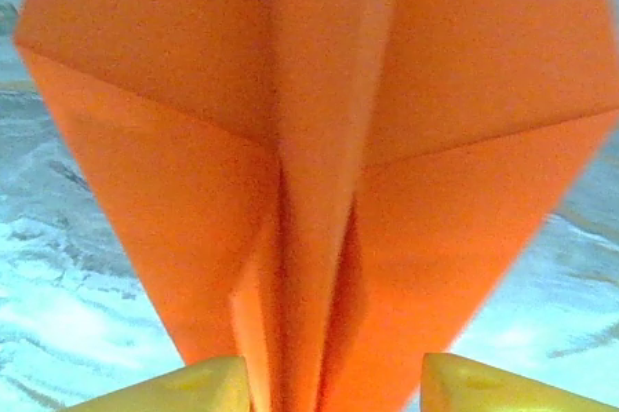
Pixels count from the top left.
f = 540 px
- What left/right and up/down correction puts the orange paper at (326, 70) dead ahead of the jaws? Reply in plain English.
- About 0.001 m to the left and 0.050 m up.
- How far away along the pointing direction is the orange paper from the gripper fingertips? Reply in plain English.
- Around 0.016 m forward.
